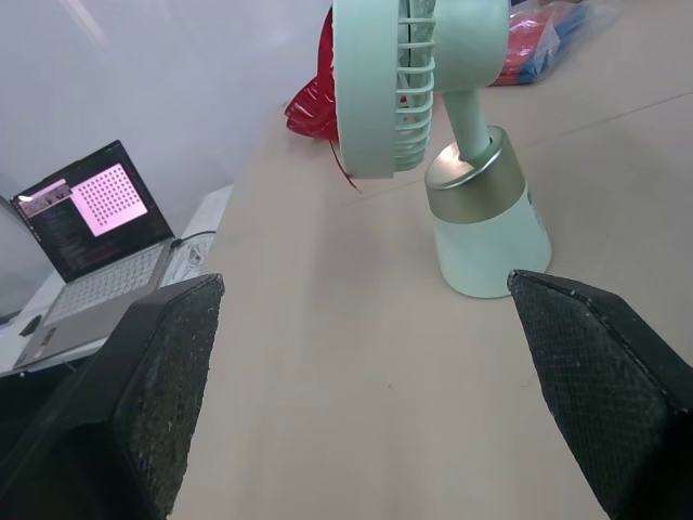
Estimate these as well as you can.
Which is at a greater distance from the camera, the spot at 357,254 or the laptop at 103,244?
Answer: It would be the laptop at 103,244.
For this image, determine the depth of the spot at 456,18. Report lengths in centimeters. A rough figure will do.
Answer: That's 19 cm.
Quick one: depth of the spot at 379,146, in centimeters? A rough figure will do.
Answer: Roughly 20 cm.
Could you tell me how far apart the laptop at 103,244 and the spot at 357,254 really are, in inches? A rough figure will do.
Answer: They're about 27 in apart.
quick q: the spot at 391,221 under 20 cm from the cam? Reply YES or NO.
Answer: NO.
